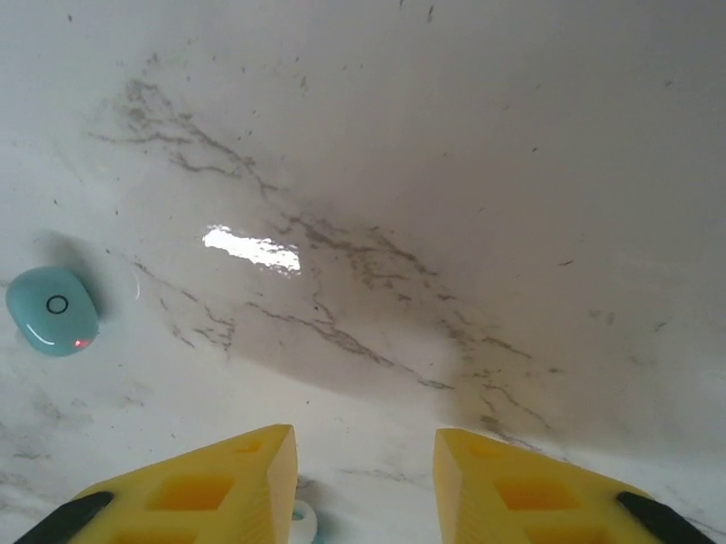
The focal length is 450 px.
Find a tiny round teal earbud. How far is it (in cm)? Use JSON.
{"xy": [51, 306], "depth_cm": 9.6}
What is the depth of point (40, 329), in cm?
9.6
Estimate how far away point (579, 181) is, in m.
0.071
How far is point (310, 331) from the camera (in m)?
0.097
